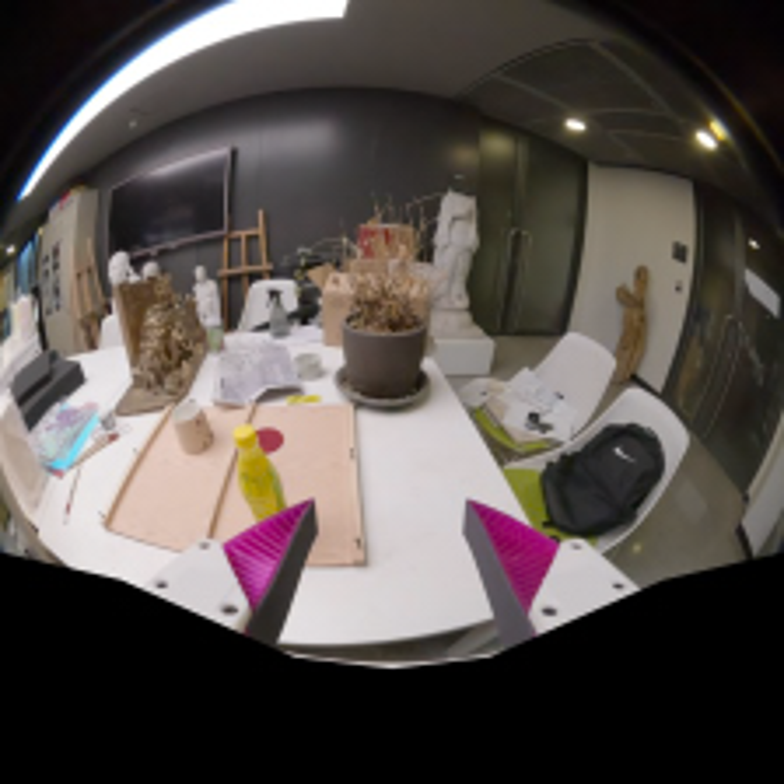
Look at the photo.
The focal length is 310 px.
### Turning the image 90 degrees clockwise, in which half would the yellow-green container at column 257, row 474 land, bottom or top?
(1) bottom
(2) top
2

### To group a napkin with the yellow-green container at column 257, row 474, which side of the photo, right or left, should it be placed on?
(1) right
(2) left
2

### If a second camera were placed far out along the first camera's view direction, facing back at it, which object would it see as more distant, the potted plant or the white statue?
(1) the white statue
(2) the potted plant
2

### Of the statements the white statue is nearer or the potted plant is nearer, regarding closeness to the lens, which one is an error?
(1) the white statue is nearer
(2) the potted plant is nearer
1

